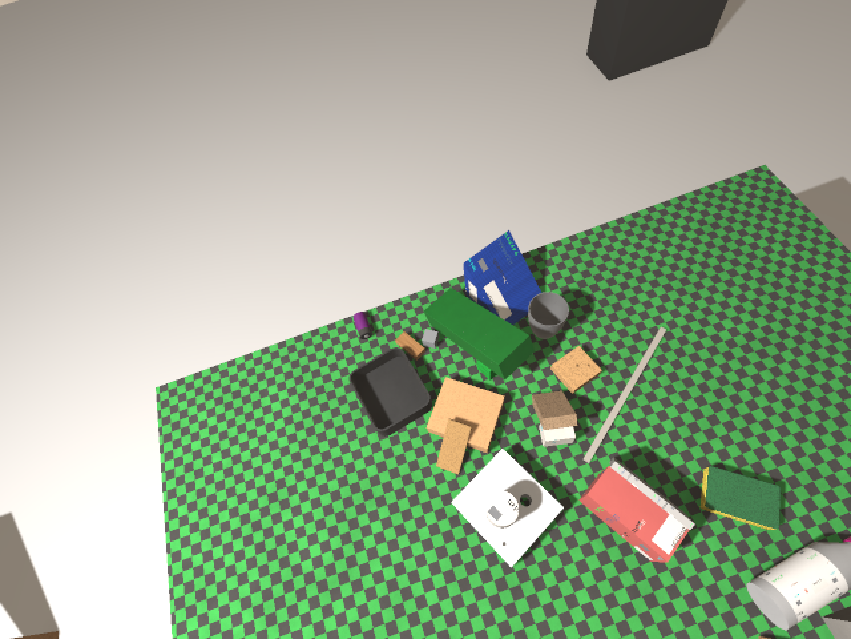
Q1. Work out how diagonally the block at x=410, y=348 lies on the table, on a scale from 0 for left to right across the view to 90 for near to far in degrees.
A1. roughly 44°

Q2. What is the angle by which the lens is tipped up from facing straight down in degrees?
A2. roughly 28°

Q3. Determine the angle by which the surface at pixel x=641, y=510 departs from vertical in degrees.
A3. roughly 90°

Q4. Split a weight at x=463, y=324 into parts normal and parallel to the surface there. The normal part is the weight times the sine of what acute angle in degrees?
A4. roughly 70°

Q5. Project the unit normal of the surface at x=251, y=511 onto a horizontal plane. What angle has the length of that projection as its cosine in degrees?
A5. roughly 90°

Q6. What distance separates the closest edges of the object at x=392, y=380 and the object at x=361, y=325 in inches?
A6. roughly 2.4 inches

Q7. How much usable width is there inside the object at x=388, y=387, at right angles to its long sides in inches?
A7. roughly 4.1 inches

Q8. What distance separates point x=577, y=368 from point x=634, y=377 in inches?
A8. roughly 3.9 inches

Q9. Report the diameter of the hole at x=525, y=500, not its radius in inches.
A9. roughly 0.7 inches

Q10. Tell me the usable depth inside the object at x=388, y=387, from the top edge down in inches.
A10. roughly 1.4 inches

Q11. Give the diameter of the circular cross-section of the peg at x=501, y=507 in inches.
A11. roughly 1.8 inches

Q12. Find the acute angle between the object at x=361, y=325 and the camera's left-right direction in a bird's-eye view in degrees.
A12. roughly 69°

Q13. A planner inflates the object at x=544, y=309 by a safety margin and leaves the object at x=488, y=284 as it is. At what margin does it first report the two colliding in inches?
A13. roughly 0.9 inches

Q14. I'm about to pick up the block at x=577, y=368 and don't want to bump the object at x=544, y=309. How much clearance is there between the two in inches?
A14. roughly 1.6 inches

